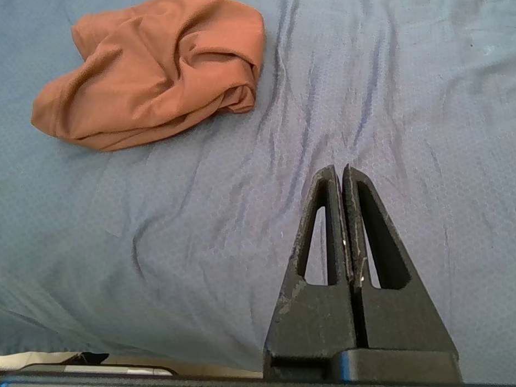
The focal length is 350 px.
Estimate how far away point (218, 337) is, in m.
0.357
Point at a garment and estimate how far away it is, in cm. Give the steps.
Pixel: (156, 67)
Opposite edges: (34, 101), (264, 40)
Size in pixels = √((264 − 34)² + (101 − 40)²) = 238 px
Real size ≈ 28.1 cm
Distance = focal length × real size ÷ size in pixels = 350 × 28.1 ÷ 238 = 41.3 cm
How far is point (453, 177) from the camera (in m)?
0.367
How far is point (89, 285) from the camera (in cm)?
35.4
